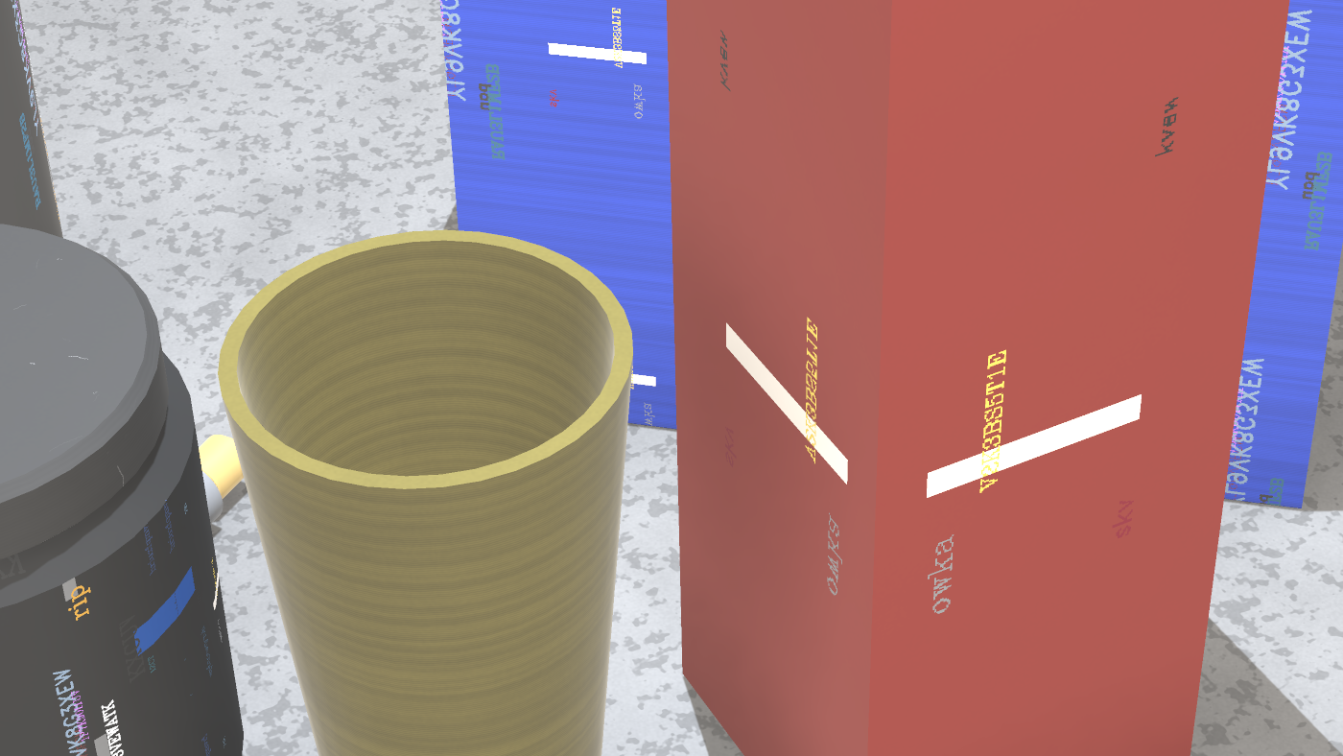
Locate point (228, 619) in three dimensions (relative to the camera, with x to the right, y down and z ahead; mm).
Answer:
(-88, 48, 588)

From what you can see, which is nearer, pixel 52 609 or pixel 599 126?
pixel 52 609

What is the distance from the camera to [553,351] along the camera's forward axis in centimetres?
50.0

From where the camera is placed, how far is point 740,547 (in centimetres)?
52.3

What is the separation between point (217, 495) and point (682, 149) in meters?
0.16

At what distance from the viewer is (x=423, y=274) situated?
500mm

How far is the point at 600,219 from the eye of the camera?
1.964ft

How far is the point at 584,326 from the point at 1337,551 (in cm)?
18.9

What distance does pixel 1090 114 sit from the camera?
436 millimetres

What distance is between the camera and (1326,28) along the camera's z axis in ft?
1.75

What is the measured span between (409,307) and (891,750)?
11.2 cm

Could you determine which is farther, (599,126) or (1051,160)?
(599,126)

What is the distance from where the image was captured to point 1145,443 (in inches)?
19.16

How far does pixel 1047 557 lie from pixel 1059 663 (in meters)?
0.03

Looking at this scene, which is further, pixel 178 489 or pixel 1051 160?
pixel 178 489

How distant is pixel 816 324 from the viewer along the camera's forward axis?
18.19 inches

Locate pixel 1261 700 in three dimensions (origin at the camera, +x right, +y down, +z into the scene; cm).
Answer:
(11.3, 6.2, 56.4)

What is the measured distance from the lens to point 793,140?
448mm

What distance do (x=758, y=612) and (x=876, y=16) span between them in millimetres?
147

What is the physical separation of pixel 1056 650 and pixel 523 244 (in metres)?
0.12

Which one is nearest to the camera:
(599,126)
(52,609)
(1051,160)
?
(1051,160)

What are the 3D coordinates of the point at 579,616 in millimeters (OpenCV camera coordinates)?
(-15, 39, 485)

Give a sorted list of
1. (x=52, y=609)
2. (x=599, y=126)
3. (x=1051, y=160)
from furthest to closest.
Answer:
(x=599, y=126) > (x=52, y=609) > (x=1051, y=160)
